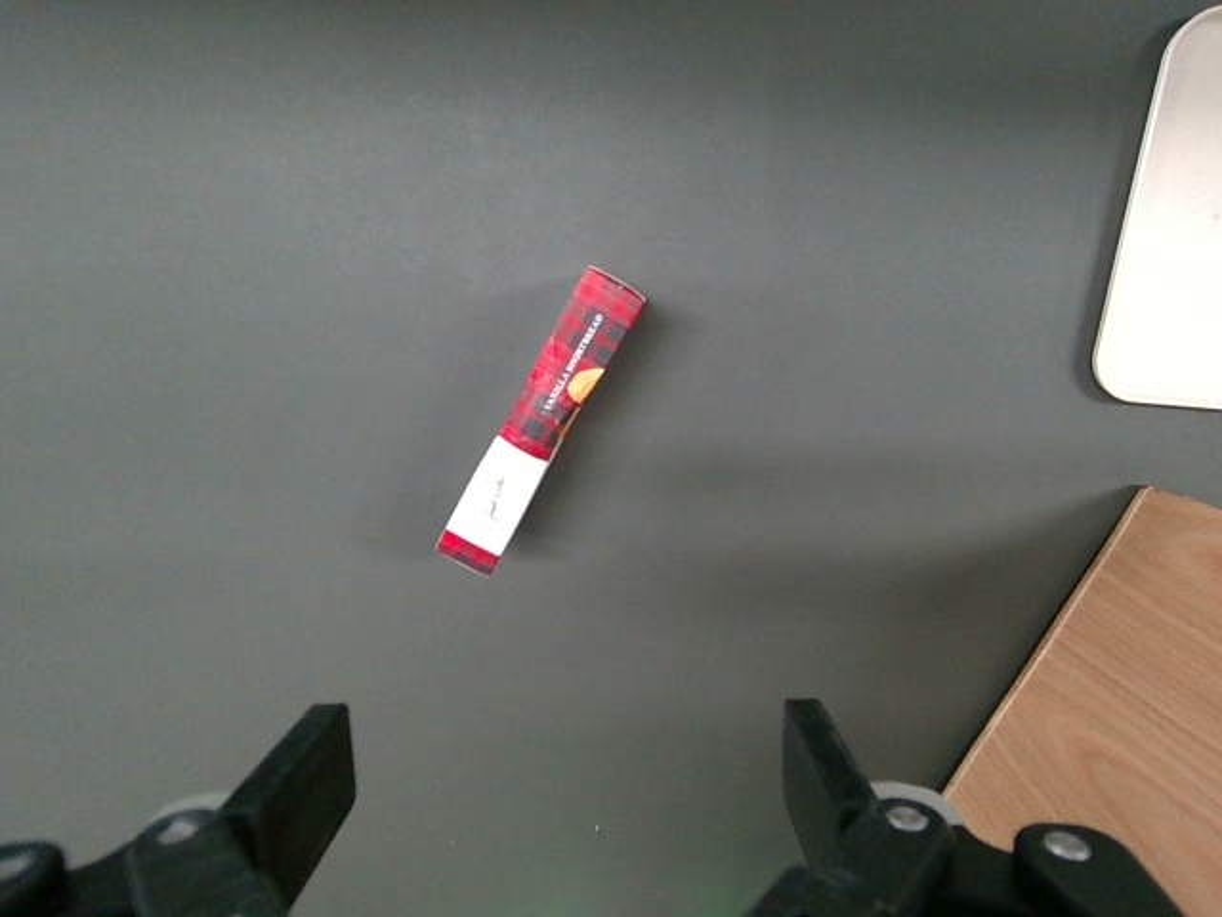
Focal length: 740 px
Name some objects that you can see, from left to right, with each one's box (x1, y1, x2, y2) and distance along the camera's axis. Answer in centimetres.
red plaid box: [437, 267, 645, 575], 46.5 cm
white tray: [1094, 6, 1222, 409], 55.4 cm

